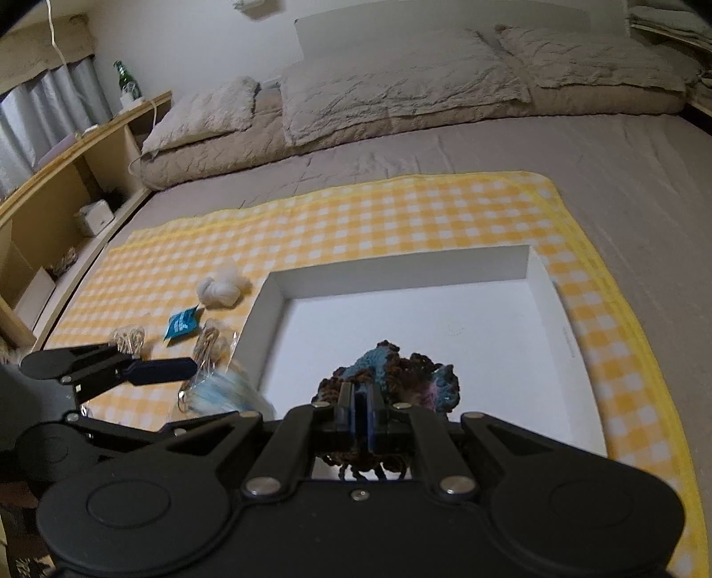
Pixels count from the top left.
Operator: Looking from the camera, how much further away is the point at (187,176) than the point at (243,430) in mm?
Robot: 767 millimeters
Operator: What distance is the point at (428,242) from the camera at in mm?
Robot: 441 millimeters
Operator: What's the range from the camera to the point at (260,238) in mm?
Robot: 550 millimeters
Operator: Which is more close to camera, the point at (530,398) or the point at (237,49)?
Robot: the point at (530,398)
Operator: In three-dimensional space, how far apart are the point at (428,242) and the point at (237,49) in mm?
Robot: 1094 millimeters
Operator: Taking depth into account, what's the distance between the point at (530,398) and the point at (260,238) in mm?
Robot: 482 millimeters
